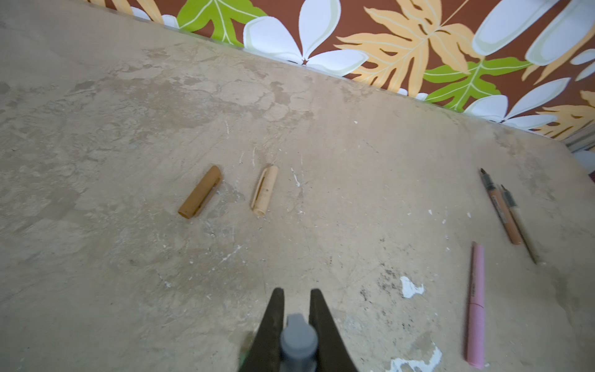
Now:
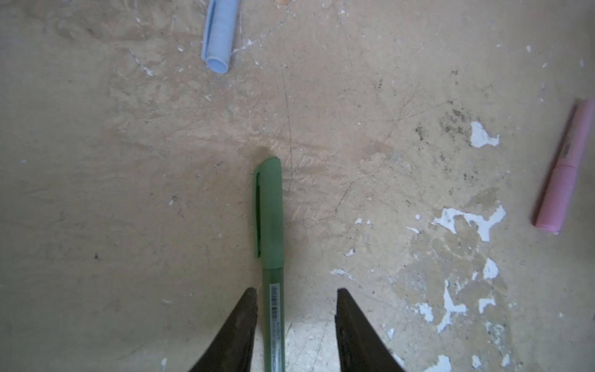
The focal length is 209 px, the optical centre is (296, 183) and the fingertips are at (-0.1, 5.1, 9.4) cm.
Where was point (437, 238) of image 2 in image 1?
out of view
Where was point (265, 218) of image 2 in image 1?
out of view
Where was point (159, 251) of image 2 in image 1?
out of view
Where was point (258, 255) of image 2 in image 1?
out of view
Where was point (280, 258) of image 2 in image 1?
out of view
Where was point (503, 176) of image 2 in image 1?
[432, 319]
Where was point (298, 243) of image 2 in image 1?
out of view
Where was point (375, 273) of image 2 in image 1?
out of view
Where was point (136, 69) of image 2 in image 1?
[159, 284]
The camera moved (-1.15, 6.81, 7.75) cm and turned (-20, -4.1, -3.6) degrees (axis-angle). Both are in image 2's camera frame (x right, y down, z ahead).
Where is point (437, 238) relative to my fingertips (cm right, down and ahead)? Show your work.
Match in image 1: out of view, so can't triangulate
Estimated depth ≈ 14.9 cm
Right of the camera ≈ 10.1 cm
Down from the camera ≈ 3.7 cm
From the fingertips = (right, down, depth) - fingertips = (10.1, 3.7, 14.9) - (-0.1, 5.1, 9.4) = (10.2, -1.4, 5.5) cm
Between the fingers? no
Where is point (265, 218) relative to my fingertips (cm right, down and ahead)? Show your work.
Match in image 1: out of view, so can't triangulate
Estimated depth ≈ 11.6 cm
Right of the camera = (x - centre x) * depth / focal length = (265 - 296) * 11.6 / 209 = -1.7 cm
Down from the camera = (y - centre y) * depth / focal length = (218 - 183) * 11.6 / 209 = 1.9 cm
From the fingertips = (right, down, depth) - fingertips = (-1.7, 1.9, 11.6) - (-0.1, 5.1, 9.4) = (-1.6, -3.2, 2.2) cm
Between the fingers? no
